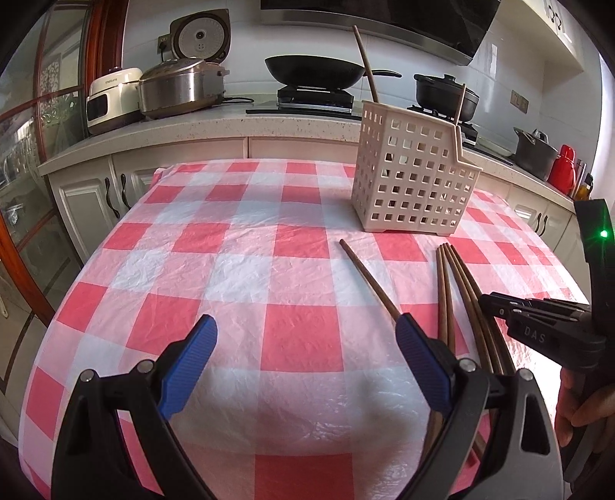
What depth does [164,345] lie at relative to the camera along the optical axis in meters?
0.144

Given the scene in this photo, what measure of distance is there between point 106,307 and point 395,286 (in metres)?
0.274

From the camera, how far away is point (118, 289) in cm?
17.6

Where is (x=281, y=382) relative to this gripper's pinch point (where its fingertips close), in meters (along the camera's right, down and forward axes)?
(-0.016, 0.048, 0.006)

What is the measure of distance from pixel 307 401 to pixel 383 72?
3.041ft

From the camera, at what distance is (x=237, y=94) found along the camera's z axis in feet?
2.672

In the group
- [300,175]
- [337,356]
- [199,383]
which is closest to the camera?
[199,383]

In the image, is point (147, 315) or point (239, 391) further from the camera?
point (147, 315)

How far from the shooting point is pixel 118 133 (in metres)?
0.434

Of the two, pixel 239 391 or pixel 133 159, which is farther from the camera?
pixel 133 159

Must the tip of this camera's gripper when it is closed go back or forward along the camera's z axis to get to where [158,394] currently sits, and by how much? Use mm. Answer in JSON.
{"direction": "back", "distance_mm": 70}

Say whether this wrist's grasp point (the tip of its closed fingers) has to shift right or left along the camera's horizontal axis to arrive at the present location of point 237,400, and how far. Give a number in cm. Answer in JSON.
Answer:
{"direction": "left", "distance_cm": 4.3}

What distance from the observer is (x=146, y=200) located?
1.017 feet

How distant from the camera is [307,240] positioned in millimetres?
254

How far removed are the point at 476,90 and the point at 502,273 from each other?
3.817ft

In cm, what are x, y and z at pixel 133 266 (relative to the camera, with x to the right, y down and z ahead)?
(-18.1, 1.4, 20.1)

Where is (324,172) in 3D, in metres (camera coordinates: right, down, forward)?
(0.034, -0.151, 0.424)

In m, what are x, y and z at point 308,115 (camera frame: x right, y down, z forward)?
(0.004, -0.295, 0.450)

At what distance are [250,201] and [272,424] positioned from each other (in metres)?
0.270

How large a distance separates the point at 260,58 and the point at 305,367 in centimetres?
106.1

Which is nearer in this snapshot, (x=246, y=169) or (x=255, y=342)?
(x=255, y=342)

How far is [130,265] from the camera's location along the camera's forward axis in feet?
0.659

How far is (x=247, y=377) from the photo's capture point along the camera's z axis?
0.447 feet

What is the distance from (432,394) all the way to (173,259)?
23.9cm

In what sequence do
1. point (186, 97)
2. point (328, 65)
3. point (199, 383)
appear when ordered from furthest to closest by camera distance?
point (186, 97), point (328, 65), point (199, 383)

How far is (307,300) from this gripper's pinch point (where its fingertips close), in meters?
0.061

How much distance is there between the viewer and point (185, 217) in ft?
0.906
